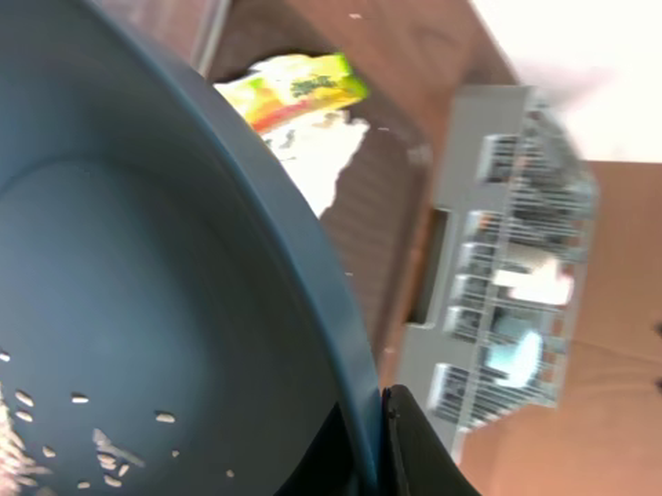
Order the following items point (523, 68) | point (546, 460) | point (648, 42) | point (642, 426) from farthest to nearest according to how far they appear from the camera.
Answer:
point (546, 460) > point (642, 426) > point (523, 68) > point (648, 42)

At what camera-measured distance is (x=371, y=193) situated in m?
0.470

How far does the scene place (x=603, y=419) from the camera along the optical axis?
2.926 ft

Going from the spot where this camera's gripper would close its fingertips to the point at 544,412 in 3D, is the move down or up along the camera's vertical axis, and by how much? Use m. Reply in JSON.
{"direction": "down", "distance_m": 0.336}

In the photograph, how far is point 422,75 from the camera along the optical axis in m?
0.512

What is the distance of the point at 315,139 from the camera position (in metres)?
0.363

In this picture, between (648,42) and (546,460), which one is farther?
(546,460)

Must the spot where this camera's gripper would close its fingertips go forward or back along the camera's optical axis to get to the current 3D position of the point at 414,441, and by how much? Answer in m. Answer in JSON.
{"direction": "back", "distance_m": 0.029}

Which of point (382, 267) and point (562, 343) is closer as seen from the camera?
point (382, 267)

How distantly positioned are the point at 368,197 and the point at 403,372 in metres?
0.234

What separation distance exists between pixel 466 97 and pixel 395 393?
1.829ft

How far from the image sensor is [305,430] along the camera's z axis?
0.357ft

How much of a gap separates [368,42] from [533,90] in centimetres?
23.5

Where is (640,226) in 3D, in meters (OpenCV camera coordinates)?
(0.654, -0.045, 0.887)

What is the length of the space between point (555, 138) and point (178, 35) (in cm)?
60.6

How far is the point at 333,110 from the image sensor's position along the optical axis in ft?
1.233

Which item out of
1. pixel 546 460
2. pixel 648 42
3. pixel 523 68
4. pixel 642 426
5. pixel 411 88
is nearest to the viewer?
pixel 411 88

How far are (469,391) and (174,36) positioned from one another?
455 mm

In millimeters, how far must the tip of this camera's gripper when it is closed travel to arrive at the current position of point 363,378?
28

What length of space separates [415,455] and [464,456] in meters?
0.867

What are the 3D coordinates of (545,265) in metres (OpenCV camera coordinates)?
(0.326, 0.026, 0.654)

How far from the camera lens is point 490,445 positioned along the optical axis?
927mm

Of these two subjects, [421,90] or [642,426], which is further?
[642,426]

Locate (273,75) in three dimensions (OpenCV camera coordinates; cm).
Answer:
(-4.2, -13.0, 34.2)

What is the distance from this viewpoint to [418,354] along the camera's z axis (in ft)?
1.808

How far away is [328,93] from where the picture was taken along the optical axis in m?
0.371

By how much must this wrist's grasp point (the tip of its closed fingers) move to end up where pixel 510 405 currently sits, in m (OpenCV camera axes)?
(0.298, 0.234, 0.638)
